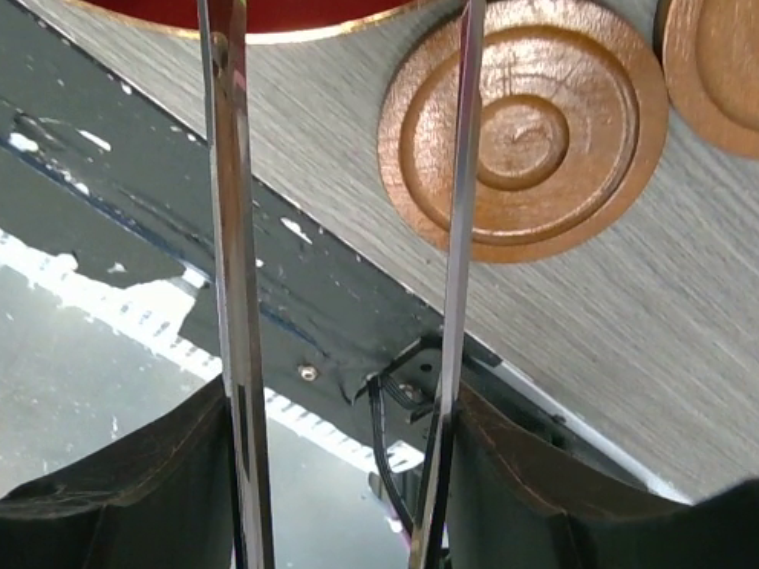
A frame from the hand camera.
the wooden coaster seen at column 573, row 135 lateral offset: 3 inches to the right
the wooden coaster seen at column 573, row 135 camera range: 9 inches
